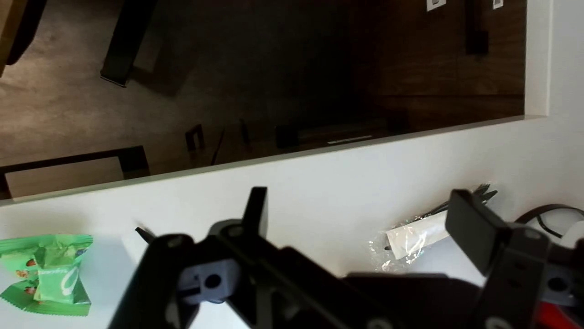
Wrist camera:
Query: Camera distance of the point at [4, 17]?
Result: Approx. 398 millimeters.
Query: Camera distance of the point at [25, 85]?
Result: Approx. 1112 millimeters.
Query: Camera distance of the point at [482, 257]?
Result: Approx. 132 millimeters.
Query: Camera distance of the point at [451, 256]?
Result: Approx. 475 millimeters.
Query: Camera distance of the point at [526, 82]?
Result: Approx. 474 millimeters.
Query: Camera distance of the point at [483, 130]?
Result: Approx. 441 millimeters.
